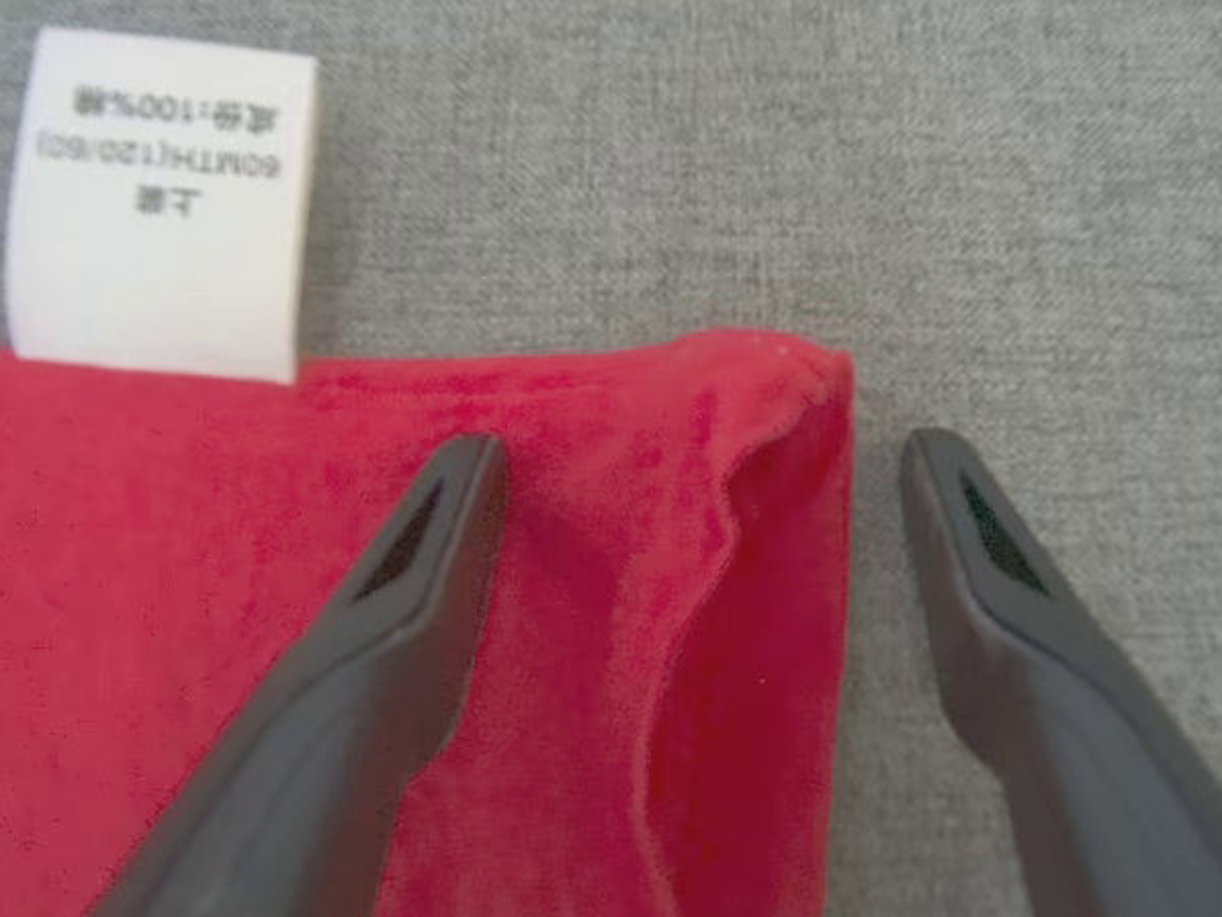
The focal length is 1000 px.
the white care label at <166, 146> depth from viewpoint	9.8 cm
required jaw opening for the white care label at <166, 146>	2.9 cm
